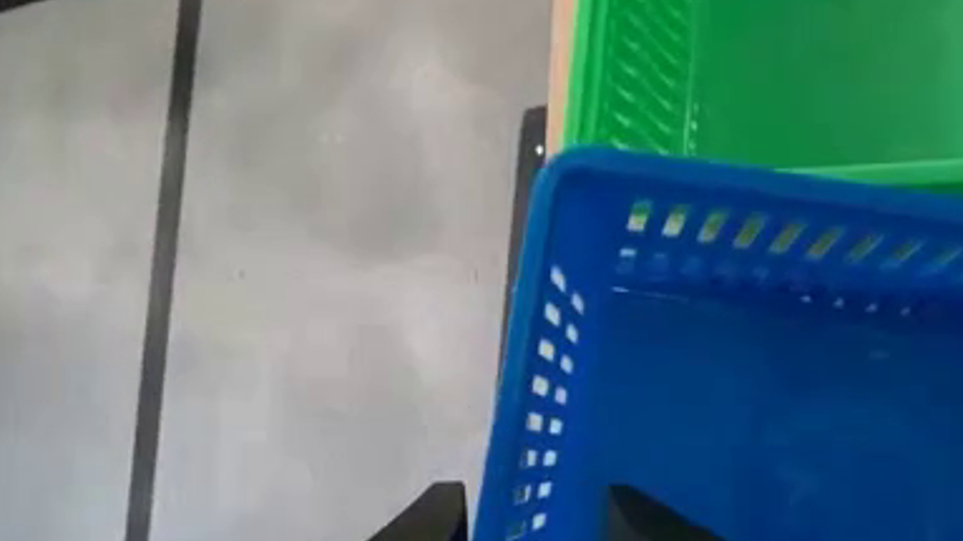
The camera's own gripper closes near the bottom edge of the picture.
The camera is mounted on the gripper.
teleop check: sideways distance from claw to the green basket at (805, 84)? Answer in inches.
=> 3.5 inches right.
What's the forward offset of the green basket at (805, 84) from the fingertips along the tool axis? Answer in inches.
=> 6.5 inches.
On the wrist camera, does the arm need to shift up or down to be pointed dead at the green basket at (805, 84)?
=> Up.
